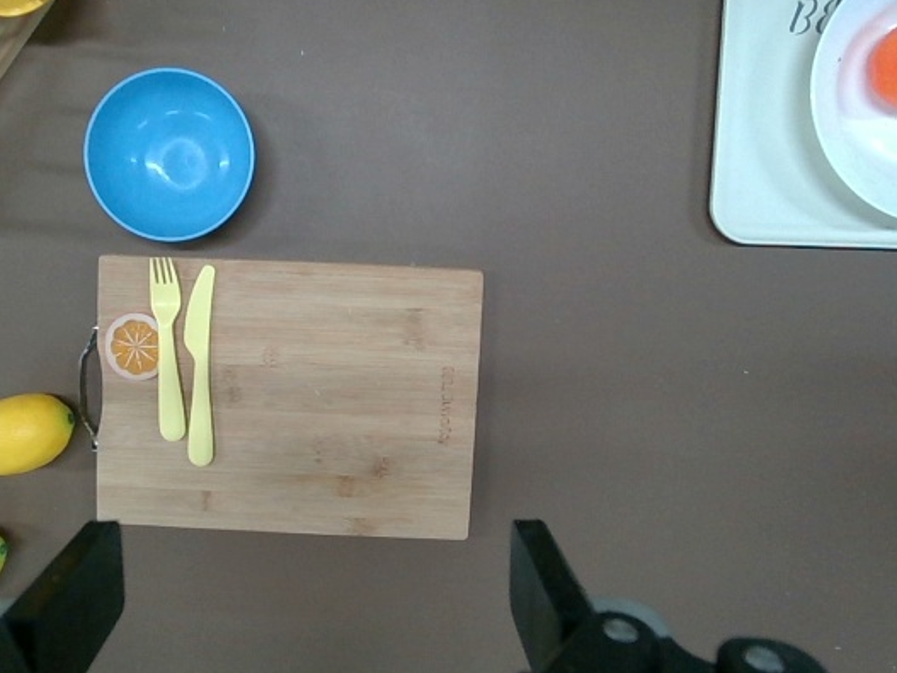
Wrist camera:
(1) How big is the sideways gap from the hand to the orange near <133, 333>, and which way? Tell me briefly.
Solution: About 0.184 m to the left.
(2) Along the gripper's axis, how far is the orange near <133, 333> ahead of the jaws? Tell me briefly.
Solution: Estimated 0.399 m.
